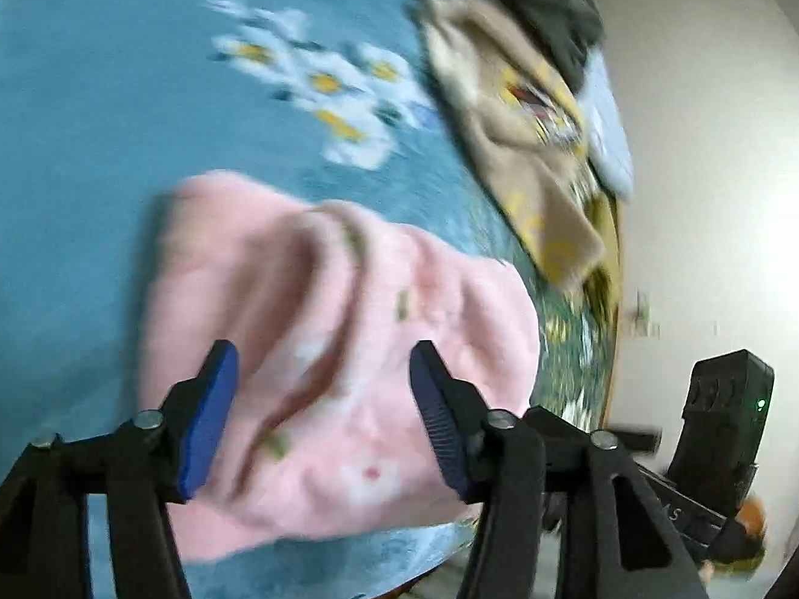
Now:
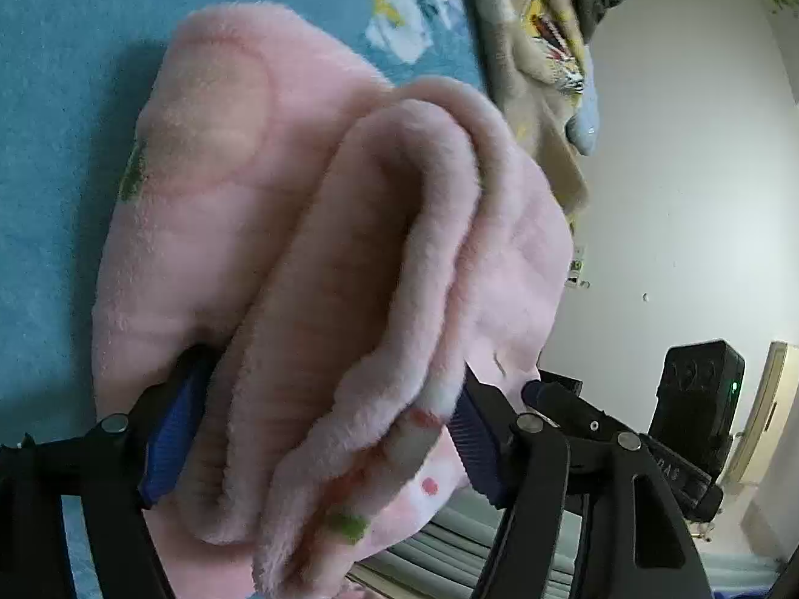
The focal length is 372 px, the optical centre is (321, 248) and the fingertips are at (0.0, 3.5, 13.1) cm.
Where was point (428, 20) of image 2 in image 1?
[390, 126]
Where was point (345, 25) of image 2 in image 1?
[307, 154]
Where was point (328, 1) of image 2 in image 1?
[289, 139]
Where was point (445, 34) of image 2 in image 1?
[411, 133]
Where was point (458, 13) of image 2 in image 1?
[425, 108]
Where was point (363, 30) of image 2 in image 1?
[323, 154]
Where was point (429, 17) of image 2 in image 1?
[390, 123]
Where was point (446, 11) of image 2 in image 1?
[411, 111]
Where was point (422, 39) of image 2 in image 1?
[384, 144]
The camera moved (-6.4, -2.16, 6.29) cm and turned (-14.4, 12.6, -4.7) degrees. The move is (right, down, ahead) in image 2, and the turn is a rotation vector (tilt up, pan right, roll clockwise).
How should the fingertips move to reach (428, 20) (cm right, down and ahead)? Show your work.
Match in image 1: (390, 126)
Lens distortion: too large to triangulate
Depth by eye ≈ 20.2 cm
Right of the camera ≈ 7.0 cm
Down from the camera ≈ -14.8 cm
From the fingertips = (right, down, depth) - fingertips = (7.0, -14.8, 20.2) - (0.0, 3.5, 13.1) = (7.0, -18.3, 7.1) cm
Between the fingers? no
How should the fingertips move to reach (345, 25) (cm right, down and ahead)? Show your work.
Match in image 1: (307, 154)
Lens distortion: large, but it has little effect on this depth
Without the rotation = (307, 154) rotated by (14.4, -12.6, 4.7) degrees = (230, 35)
Disparity in x = 230 - 345 = -115 px
Pixels from centre = 230 - 321 = -91 px
Depth = (focal length * move right - pixels from centre * move ahead) / disparity = (372 * (-6.4) - (-91) * 6.29) / (-115) = (-2380.8 - (-572.39)) / (-115) = -1808.41 / (-115) = 15.7 cm
Right of the camera ≈ 1.2 cm
Down from the camera ≈ -10.8 cm
From the fingertips = (right, down, depth) - fingertips = (1.2, -10.8, 15.7) - (0.0, 3.5, 13.1) = (1.2, -14.3, 2.6) cm
Between the fingers? no
